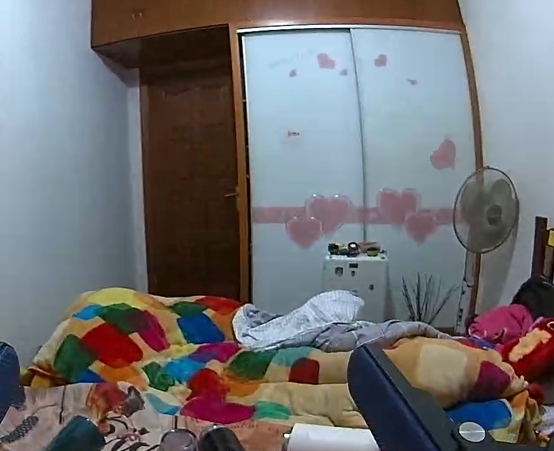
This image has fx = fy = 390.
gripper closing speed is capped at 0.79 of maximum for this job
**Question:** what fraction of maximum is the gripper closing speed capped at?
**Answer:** 0.79 of maximum

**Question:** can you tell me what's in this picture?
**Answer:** a bedroom with a colourful blanket spread over a bed, a wardrobe with sliding doors, a brown door and a fan off to the right.

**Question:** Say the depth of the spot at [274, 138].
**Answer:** Around 7.9 feet.

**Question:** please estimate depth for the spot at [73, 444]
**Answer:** About 1.6 feet from the camera.

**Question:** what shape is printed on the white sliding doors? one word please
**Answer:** hearts

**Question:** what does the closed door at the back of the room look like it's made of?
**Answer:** brown wood

